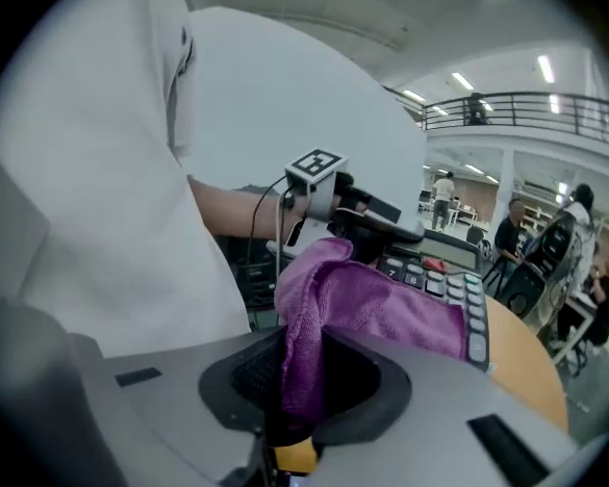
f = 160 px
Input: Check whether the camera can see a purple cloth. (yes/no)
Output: Yes.
